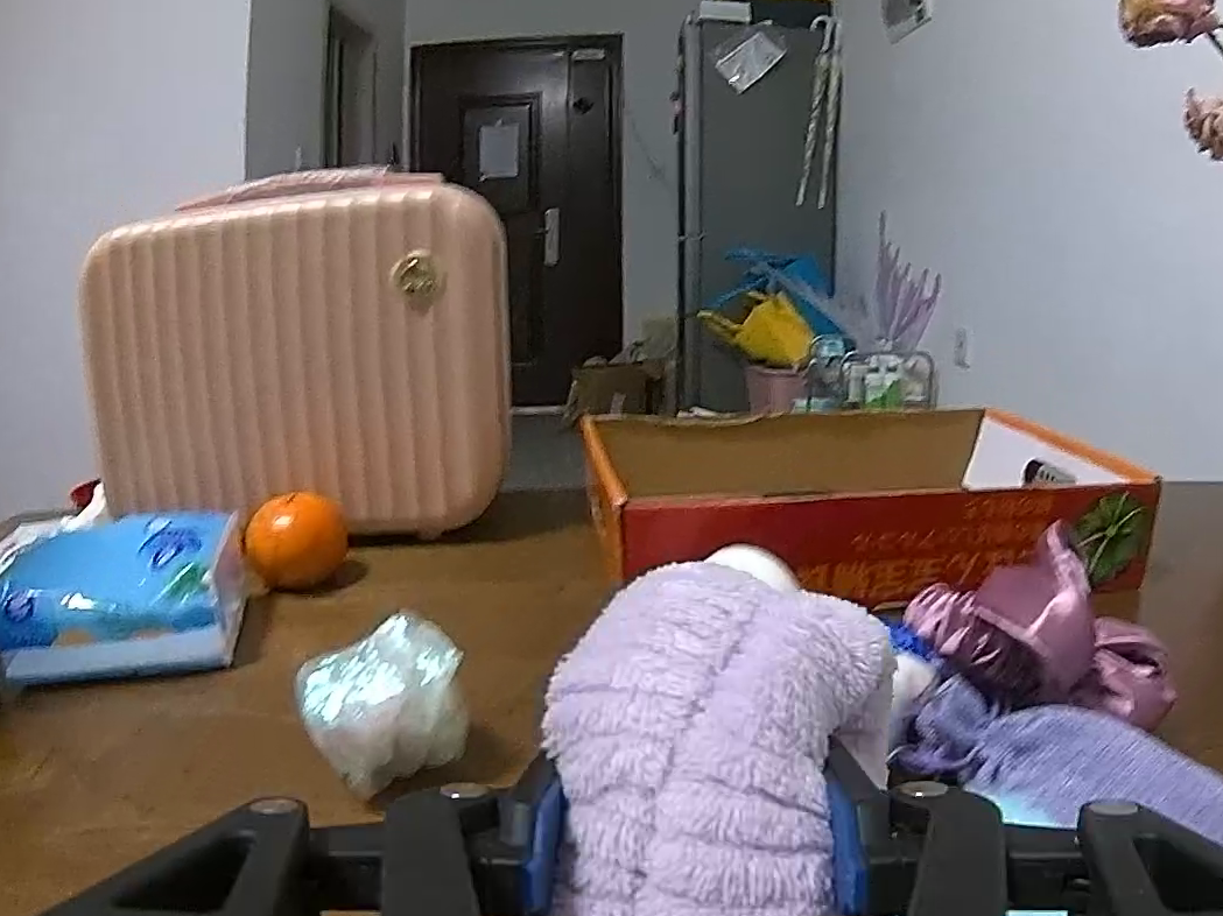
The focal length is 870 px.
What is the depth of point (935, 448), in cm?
67.5
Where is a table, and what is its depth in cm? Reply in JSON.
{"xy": [121, 782], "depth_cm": 29.2}
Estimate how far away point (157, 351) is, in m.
0.488
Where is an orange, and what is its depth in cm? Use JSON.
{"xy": [299, 537], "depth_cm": 47.3}
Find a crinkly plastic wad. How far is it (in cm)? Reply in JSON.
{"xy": [382, 698], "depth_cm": 28.7}
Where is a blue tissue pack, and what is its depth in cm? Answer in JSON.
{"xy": [116, 604], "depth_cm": 35.3}
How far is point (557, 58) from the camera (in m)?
4.219
